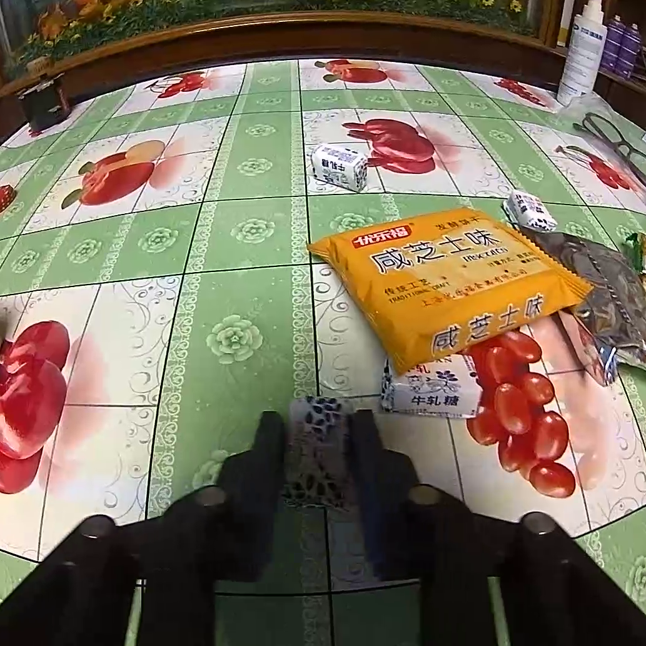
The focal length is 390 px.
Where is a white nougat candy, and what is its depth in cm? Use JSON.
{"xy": [430, 391], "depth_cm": 11.9}
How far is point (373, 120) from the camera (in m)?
0.282
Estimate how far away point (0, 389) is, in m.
0.137
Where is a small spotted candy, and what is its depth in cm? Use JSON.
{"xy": [318, 444], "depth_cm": 11.6}
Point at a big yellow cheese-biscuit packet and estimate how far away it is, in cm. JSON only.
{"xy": [443, 282], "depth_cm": 13.5}
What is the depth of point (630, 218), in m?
0.215
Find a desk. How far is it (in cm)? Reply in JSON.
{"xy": [234, 238], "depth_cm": 19.1}
